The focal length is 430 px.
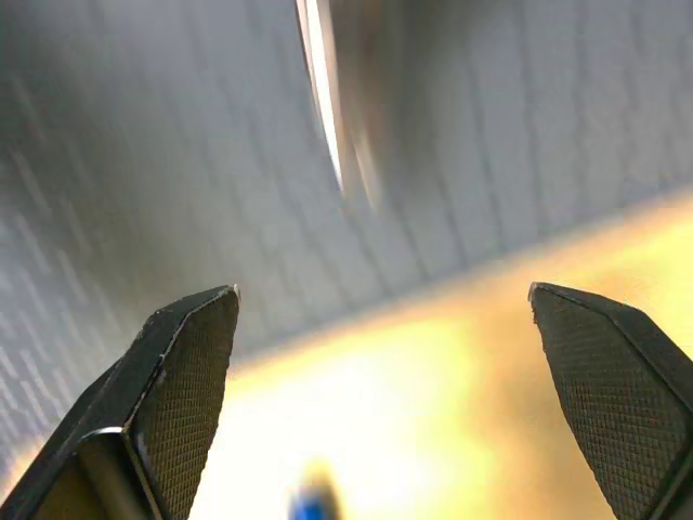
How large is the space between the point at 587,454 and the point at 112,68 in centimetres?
20.8

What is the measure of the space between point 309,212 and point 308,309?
0.073 m

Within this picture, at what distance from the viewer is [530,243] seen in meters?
0.266

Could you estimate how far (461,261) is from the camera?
269mm

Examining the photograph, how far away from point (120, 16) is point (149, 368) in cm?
16.1

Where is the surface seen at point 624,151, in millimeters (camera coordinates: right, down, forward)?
(156, -61, 233)

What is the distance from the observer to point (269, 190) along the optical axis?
0.220 metres

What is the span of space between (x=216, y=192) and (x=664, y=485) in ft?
0.669

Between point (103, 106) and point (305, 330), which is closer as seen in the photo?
point (103, 106)

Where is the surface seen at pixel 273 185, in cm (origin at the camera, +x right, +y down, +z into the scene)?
(-3.5, -3.9, 21.9)

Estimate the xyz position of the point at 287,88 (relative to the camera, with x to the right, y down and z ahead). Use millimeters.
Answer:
(-24, -77, 189)

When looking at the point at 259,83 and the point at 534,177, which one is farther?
the point at 534,177

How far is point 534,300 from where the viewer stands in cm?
10.3

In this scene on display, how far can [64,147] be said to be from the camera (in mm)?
194

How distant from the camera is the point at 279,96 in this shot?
0.626ft

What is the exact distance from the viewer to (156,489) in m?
0.063

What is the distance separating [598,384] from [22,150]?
23.5 centimetres

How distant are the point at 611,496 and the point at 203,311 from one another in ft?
0.263

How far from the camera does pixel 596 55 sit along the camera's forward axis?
0.646 feet

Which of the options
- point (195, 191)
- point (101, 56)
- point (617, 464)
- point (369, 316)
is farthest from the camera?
point (369, 316)

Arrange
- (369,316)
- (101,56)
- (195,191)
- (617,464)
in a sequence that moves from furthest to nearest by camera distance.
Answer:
(369,316), (195,191), (101,56), (617,464)

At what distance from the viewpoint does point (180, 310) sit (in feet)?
0.258

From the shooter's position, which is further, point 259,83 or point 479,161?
point 479,161
